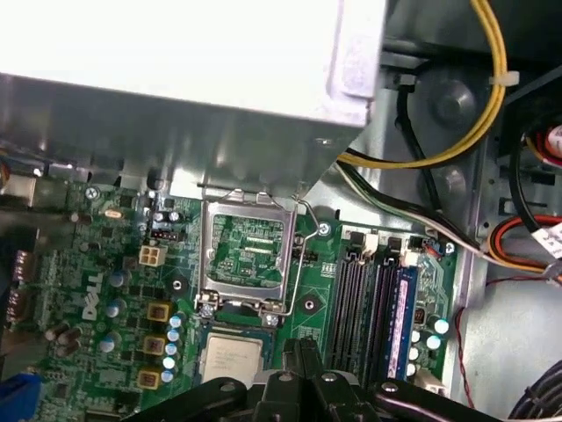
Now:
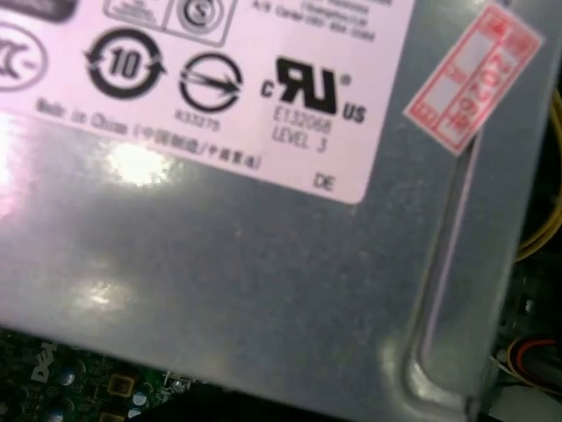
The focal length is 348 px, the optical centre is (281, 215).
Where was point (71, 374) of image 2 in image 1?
[115, 307]
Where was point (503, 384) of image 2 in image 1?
[493, 280]
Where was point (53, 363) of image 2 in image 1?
[98, 303]
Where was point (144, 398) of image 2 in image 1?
[179, 321]
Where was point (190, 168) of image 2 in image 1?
out of view
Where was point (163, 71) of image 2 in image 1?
out of view
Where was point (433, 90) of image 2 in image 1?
out of view
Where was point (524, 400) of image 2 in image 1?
[514, 293]
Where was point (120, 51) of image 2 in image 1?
out of view
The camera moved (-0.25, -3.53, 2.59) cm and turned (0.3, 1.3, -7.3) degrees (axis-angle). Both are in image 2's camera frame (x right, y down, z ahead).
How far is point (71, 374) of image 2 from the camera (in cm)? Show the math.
Same point in image 1: (115, 307)
Lens distortion: small
Corrected for the turn = (115, 307) rotated by (-0.3, -1.3, 7.3) degrees = (94, 287)
Parallax in y = 287 - 374 = -87 px
Pixels from centre = 287 - 215 = 72 px
Depth = (focal length * move down - pixels from centre * move ahead) / parallax = (348 * (-3.53) - 72 * 2.59) / (-87) = (-1228.44 - 186.48) / (-87) = -1414.92 / (-87) = 16.3 cm
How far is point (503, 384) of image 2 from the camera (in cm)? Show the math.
Same point in image 1: (493, 280)
Lens distortion: small
Corrected for the turn = (493, 280) rotated by (-0.3, -1.3, 7.3) degrees = (473, 307)
Parallax in y = 307 - 384 = -77 px
Pixels from centre = 307 - 215 = 92 px
Depth = (focal length * move down - pixels from centre * move ahead) / parallax = (348 * (-3.53) - 92 * 2.59) / (-77) = (-1228.44 - 238.28) / (-77) = -1466.72 / (-77) = 19.0 cm
